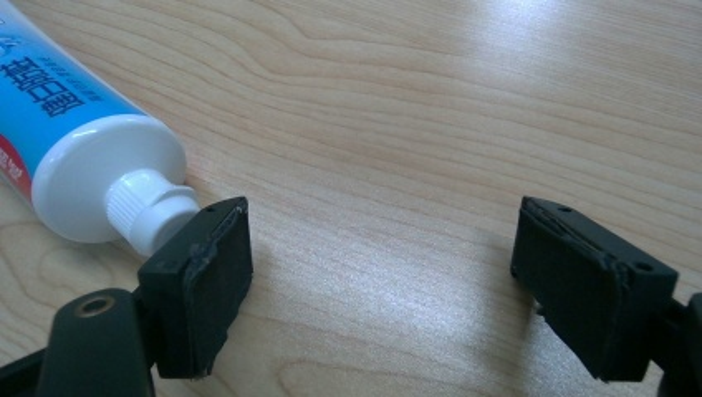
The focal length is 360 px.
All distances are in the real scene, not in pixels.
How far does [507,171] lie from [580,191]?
0.024 m

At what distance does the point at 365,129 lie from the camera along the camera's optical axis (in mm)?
131

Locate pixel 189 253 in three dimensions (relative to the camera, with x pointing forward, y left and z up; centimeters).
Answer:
(6.3, 2.8, -1.0)

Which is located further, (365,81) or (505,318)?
(365,81)

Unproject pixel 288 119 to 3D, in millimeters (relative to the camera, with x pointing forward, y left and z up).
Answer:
(133, 23, 29)

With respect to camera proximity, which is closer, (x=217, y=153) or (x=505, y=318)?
(x=505, y=318)

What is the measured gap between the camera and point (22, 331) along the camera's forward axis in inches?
3.82

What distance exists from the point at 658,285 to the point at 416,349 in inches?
2.18

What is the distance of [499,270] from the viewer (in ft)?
0.344

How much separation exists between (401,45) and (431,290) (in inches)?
4.09

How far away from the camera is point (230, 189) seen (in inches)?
4.68

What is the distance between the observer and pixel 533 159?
123 mm

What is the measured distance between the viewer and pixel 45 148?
8.1 cm

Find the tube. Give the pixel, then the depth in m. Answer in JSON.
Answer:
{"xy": [75, 141], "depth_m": 0.082}

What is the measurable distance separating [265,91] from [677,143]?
0.495 ft

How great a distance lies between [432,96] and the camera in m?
0.138

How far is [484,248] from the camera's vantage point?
0.355ft
